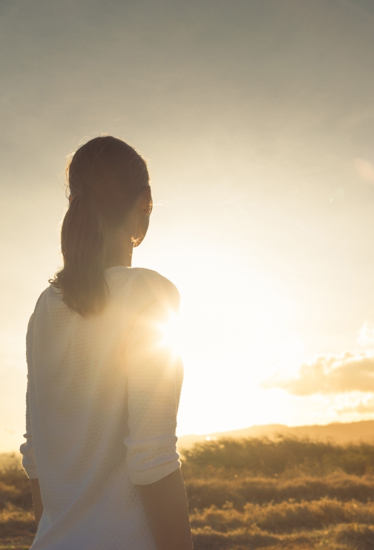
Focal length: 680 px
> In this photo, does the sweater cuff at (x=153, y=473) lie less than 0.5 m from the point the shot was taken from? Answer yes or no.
No.
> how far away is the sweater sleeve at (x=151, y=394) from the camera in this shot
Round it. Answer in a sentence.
The distance from the camera to the sweater sleeve at (x=151, y=394) is 1.3 m.
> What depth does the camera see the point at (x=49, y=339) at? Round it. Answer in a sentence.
The point at (x=49, y=339) lies at roughly 1.4 m from the camera.
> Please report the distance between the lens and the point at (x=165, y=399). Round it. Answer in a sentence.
From the lens, the point at (x=165, y=399) is about 1.3 m away.
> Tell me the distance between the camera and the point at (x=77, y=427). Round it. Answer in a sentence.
The distance between the lens and the point at (x=77, y=427) is 1.4 m.
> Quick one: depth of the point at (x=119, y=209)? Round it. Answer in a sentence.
The camera sees the point at (x=119, y=209) at a depth of 1.5 m.
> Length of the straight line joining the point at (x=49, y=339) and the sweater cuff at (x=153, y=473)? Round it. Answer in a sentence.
The real-world distance between the point at (x=49, y=339) and the sweater cuff at (x=153, y=473) is approximately 0.4 m.
